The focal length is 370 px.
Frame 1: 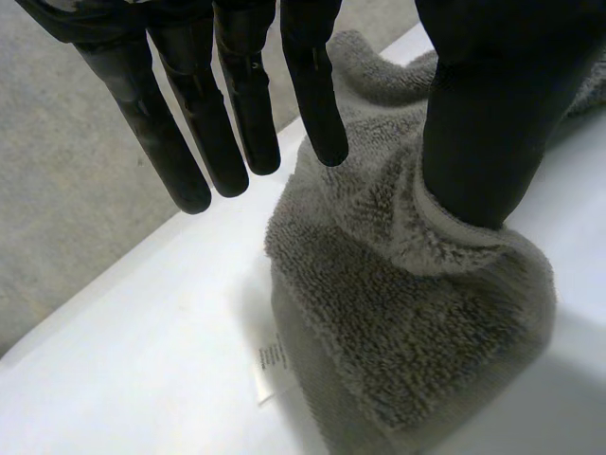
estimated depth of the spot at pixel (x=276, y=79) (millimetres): 650
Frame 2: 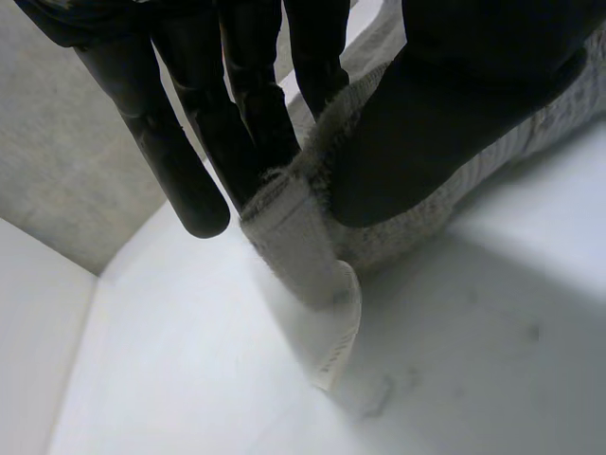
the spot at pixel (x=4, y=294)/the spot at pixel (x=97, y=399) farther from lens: spot at pixel (x=4, y=294)
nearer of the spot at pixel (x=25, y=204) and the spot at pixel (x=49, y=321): spot at pixel (x=49, y=321)
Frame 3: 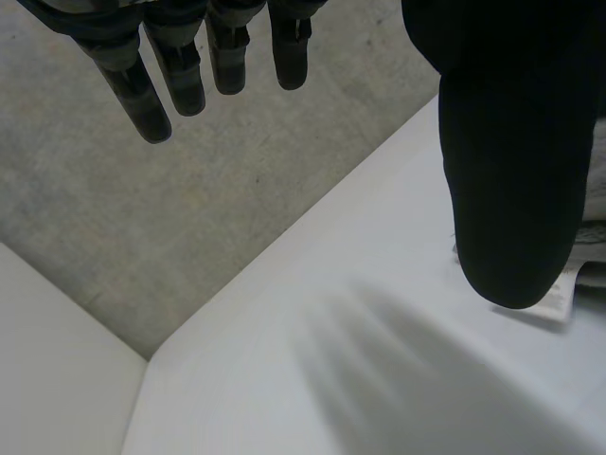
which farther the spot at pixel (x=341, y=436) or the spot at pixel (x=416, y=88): spot at pixel (x=416, y=88)
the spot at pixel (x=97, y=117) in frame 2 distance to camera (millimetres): 566
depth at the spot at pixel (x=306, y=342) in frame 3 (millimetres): 345
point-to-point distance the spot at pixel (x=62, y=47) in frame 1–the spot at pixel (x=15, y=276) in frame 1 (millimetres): 347
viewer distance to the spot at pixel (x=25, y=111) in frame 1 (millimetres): 526
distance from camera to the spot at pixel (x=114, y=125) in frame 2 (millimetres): 578
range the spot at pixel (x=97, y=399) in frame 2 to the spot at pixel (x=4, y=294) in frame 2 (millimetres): 222
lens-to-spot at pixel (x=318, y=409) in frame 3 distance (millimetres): 266
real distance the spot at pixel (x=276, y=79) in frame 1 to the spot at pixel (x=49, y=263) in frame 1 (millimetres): 479
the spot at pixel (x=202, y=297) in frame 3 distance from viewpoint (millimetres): 666
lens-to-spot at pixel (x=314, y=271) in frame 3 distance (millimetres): 455
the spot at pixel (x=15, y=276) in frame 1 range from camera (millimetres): 565
